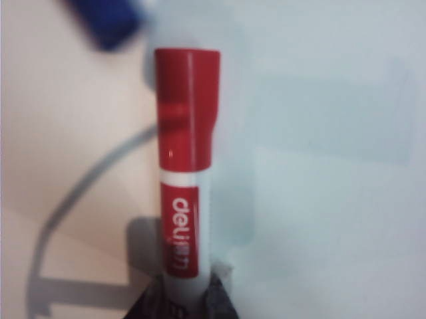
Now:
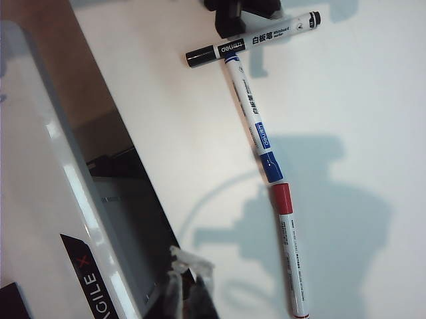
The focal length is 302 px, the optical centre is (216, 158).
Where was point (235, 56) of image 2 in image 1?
out of view
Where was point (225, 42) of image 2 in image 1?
out of view
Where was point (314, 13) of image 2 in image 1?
out of view
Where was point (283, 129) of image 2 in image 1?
out of view
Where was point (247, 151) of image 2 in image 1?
out of view
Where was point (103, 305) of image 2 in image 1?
out of view
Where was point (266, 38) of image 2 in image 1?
out of view
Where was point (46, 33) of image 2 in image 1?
out of view
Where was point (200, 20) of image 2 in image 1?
out of view
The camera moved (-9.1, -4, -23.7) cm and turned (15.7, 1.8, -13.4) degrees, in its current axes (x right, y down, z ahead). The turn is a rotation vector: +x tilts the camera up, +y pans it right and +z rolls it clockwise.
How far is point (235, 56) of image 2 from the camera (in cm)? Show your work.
Same point in image 1: out of view, so can't triangulate
Depth by eye: about 32.4 cm
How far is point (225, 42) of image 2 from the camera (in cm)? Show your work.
Same point in image 1: out of view, so can't triangulate
Depth by eye: about 32.4 cm
